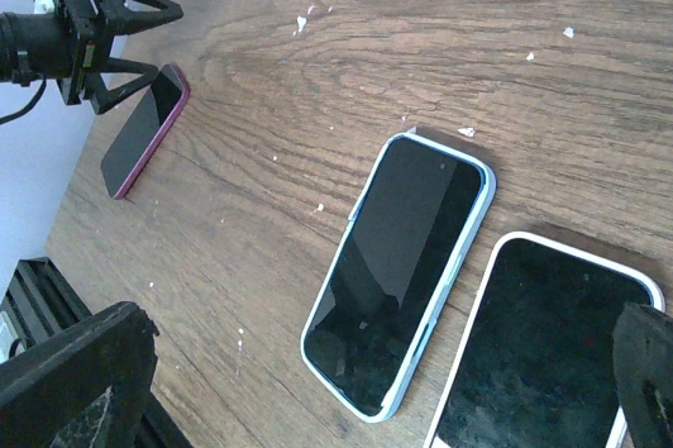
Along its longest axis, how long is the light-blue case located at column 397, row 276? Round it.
That's around 6 in.
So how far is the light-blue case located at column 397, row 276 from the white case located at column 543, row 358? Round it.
roughly 3 in
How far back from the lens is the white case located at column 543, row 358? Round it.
It's 8 in away.
